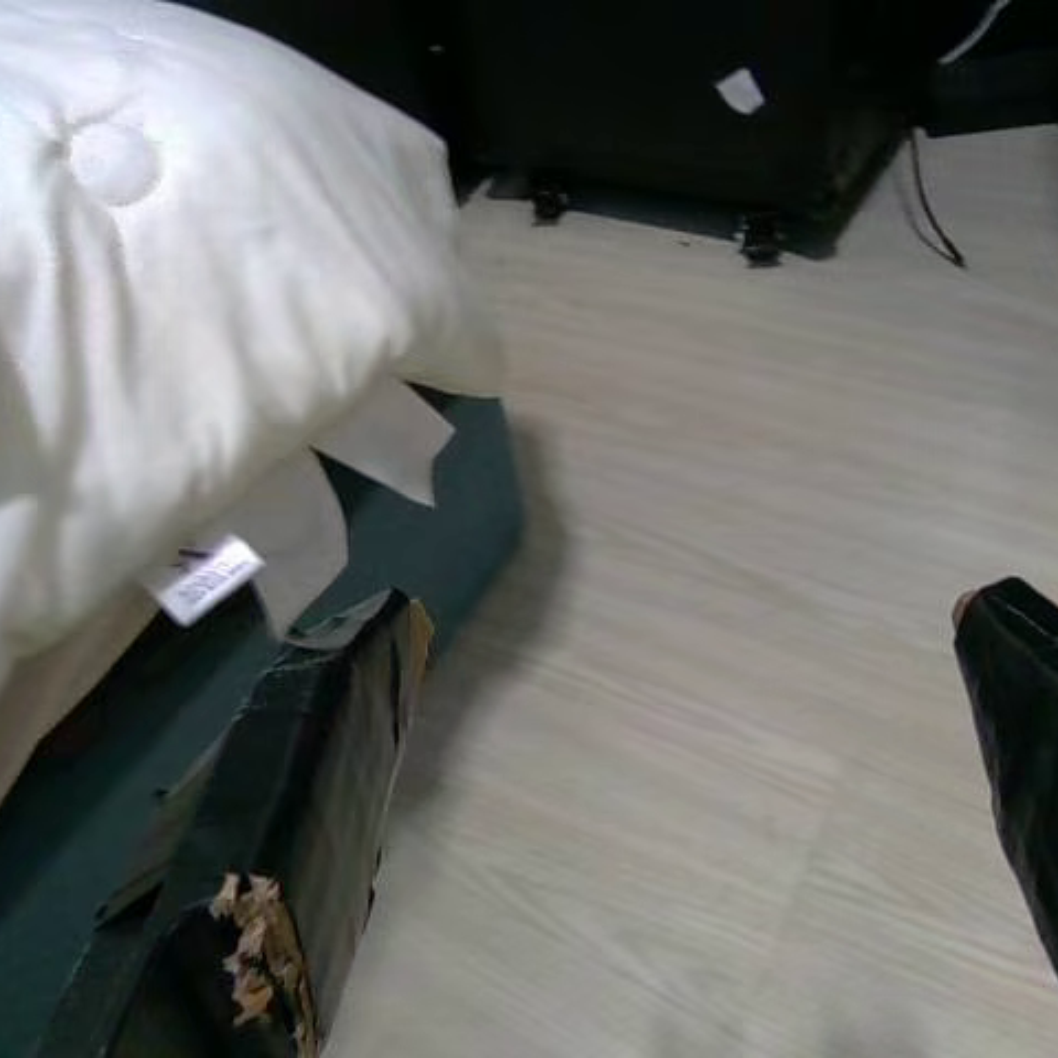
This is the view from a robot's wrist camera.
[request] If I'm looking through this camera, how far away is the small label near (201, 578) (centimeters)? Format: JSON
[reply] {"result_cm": 34.6}
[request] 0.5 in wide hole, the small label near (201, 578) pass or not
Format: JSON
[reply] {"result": false}
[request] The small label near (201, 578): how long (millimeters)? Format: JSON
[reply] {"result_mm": 38}
